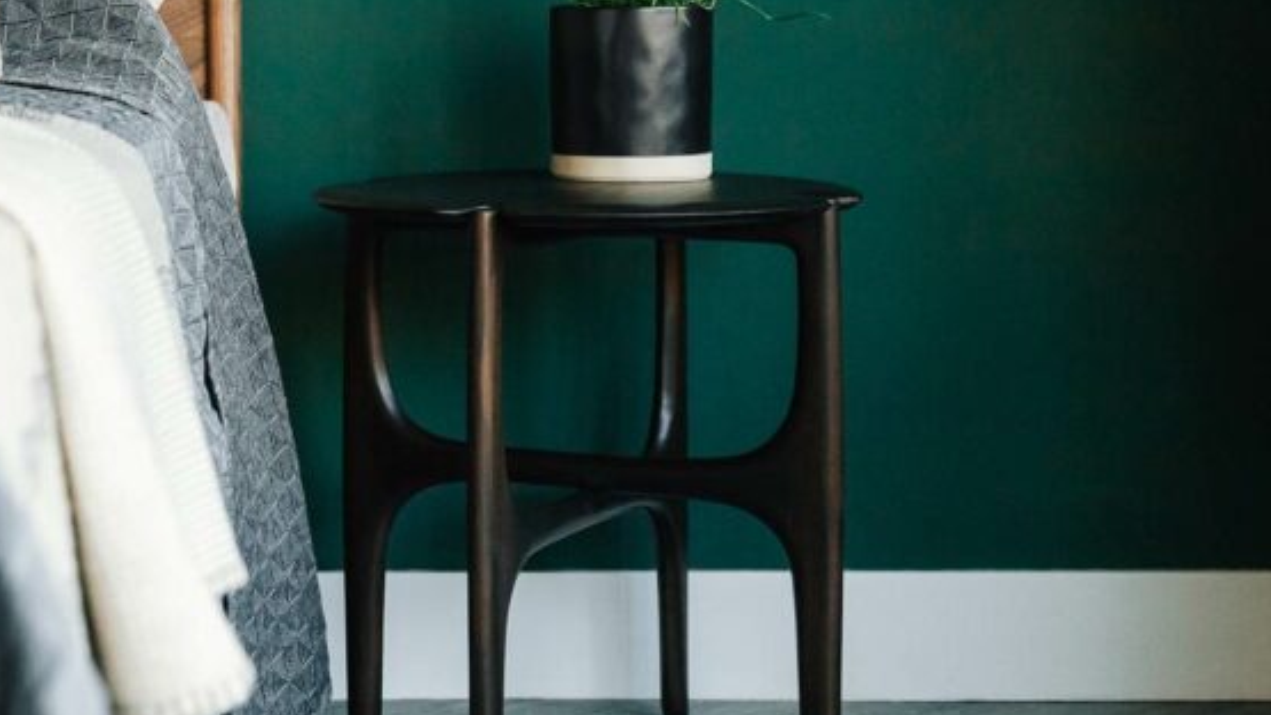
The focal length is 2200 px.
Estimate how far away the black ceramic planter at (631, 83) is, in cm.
229.3
